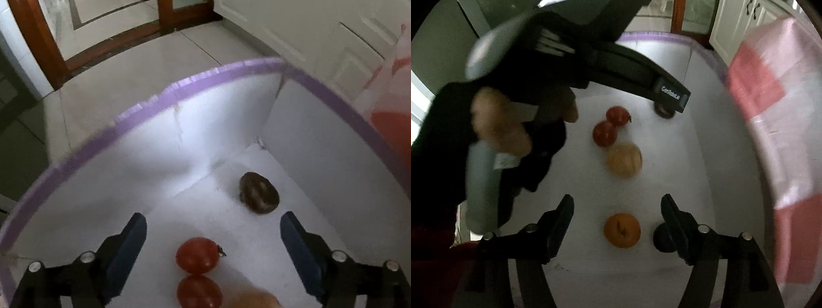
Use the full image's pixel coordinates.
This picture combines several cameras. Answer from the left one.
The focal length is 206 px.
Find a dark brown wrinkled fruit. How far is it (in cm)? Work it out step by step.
Location: (259, 192)
Opposite edges: (240, 176), (273, 209)
Size in the image = √((273 - 240)² + (209 - 176)²) = 47 px
Real size ≈ 4.1 cm
Distance = focal length · real size / size in the image = 206 · 4.1 / 47 = 18.0 cm
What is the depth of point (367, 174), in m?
0.120
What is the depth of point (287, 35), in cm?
73.9
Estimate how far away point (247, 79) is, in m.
0.124
